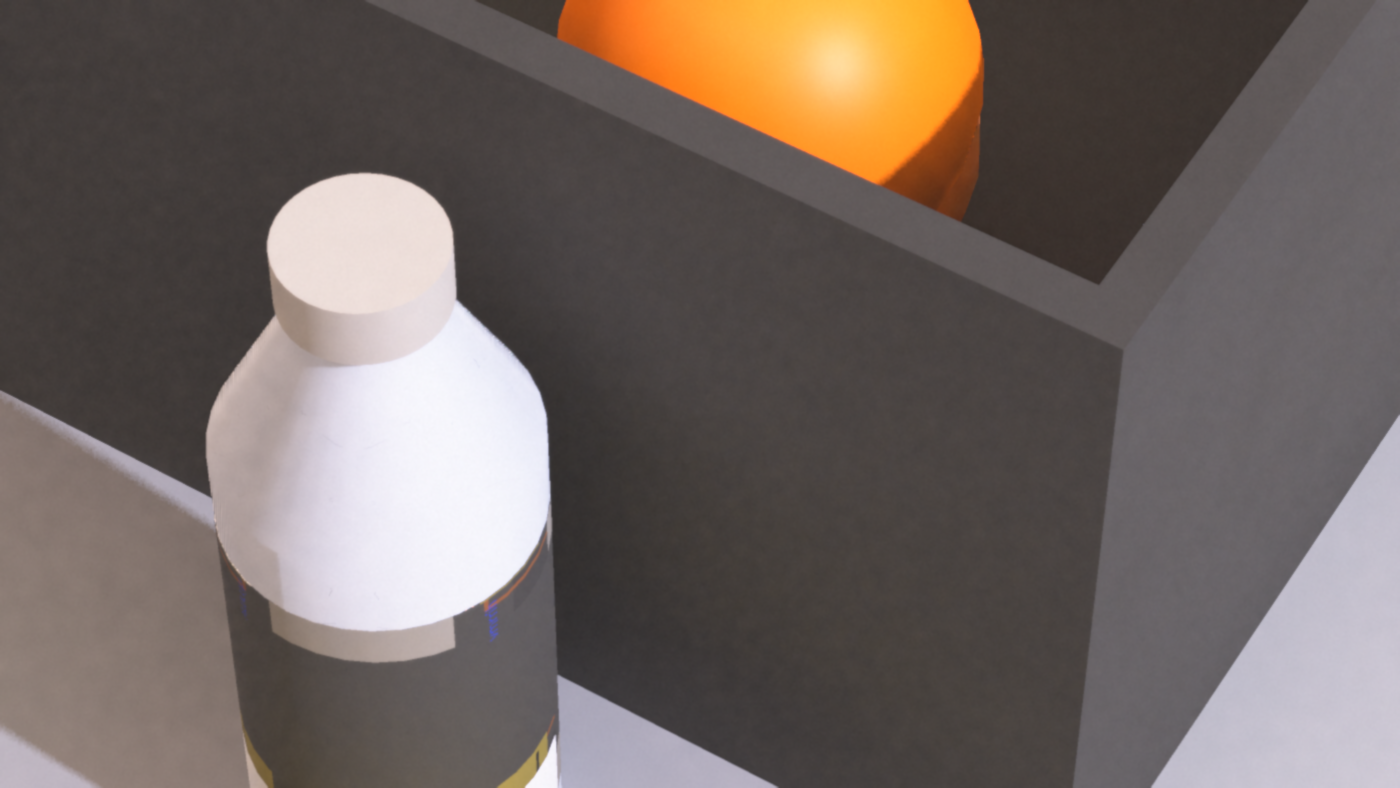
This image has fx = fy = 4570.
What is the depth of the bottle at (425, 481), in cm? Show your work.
Physical span: about 5.7 cm
Endpoints: (211, 490), (548, 477)
Apparent span = sqrt((548 - 211)^2 + (490 - 477)^2) = 337 px
Depth = focal length * physical span / apparent span = 4570 * 5.7 / 337 = 77.3 cm
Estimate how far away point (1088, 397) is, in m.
0.73
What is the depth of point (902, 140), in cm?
81.4
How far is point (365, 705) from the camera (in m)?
0.79
